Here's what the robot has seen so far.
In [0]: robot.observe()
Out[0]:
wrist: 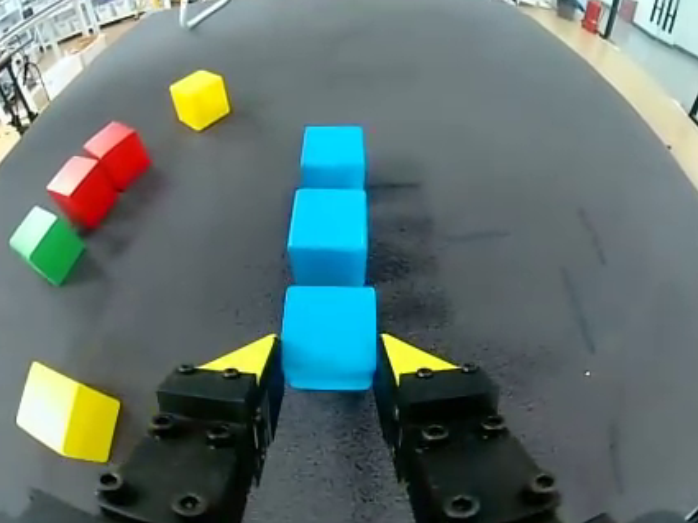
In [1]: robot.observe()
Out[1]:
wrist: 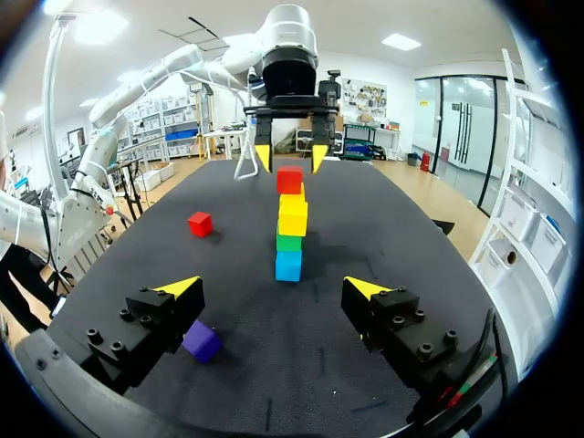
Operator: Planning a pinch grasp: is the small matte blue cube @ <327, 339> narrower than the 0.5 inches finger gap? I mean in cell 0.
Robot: No
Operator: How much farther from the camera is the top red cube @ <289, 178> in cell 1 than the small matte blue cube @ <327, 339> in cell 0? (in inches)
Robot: 5.1 inches
